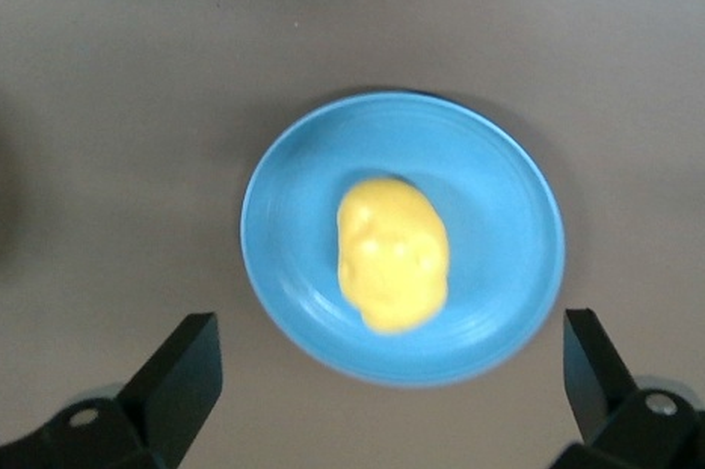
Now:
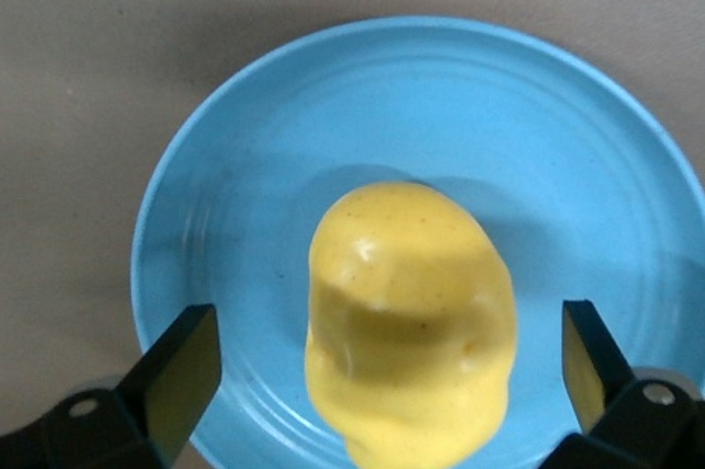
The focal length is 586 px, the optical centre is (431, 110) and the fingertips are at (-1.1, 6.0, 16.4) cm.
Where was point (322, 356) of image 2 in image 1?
[346, 270]
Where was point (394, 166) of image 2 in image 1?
[382, 167]
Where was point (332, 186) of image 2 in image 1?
[348, 179]
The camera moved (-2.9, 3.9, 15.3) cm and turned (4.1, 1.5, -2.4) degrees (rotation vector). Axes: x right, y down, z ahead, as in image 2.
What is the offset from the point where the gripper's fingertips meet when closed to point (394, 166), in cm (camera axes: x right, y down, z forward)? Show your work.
Match in image 1: (382, 167)
Lens distortion: small
With the camera's turn undone = (382, 167) rotated by (-4.1, -1.5, 2.4) degrees = (363, 207)
Shift in y = 207 - 166 = 41 px
Pixels from centre = 207 - 110 = 97 px
Depth = (focal length * move down - pixels from centre * move ahead) / shift = (586 * 3.9 - 97 * 15.3) / 41 = (2285.4 - 1484.1) / 41 = 801.3 / 41 = 19.5 cm
Right of the camera = (x - centre x) * depth / focal length = (394 - 431) * 19.5 / 586 = -1.2 cm
Down from the camera = (y - centre y) * depth / focal length = (166 - 110) * 19.5 / 586 = 1.9 cm
Offset = (right, down, depth) - fingertips = (-1.2, 1.9, 19.5) - (-1.1, 6.0, 16.4) = (-0.1, -4.1, 3.1) cm
Between the fingers? no
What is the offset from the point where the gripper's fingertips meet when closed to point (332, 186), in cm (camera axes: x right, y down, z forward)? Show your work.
Match in image 1: (348, 179)
Lens distortion: small
With the camera's turn undone = (348, 179) rotated by (-4.1, -1.5, 2.4) degrees = (328, 218)
Shift in y = 218 - 186 = 32 px
Pixels from centre = 218 - 110 = 108 px
Depth = (focal length * move down - pixels from centre * move ahead) / shift = (586 * 3.9 - 108 * 15.3) / 32 = (2285.4 - 1652.4) / 32 = 633 / 32 = 19.8 cm
Right of the camera = (x - centre x) * depth / focal length = (332 - 431) * 19.8 / 586 = -3.3 cm
Down from the camera = (y - centre y) * depth / focal length = (186 - 110) * 19.8 / 586 = 2.6 cm
Offset = (right, down, depth) - fingertips = (-3.3, 2.6, 19.8) - (-1.1, 6.0, 16.4) = (-2.2, -3.4, 3.4) cm
Between the fingers? no
